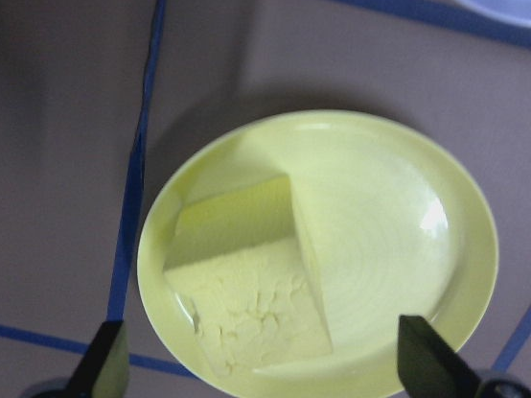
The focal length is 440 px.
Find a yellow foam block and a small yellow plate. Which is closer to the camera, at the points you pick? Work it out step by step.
Yellow foam block: at (248, 282), depth ≈ 19.0 cm
Small yellow plate: at (398, 225), depth ≈ 23.5 cm
Comparison: 19.0 < 23.5
Closer to the camera: yellow foam block
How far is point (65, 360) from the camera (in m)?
0.293
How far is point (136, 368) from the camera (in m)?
0.292
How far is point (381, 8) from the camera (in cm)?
19.7
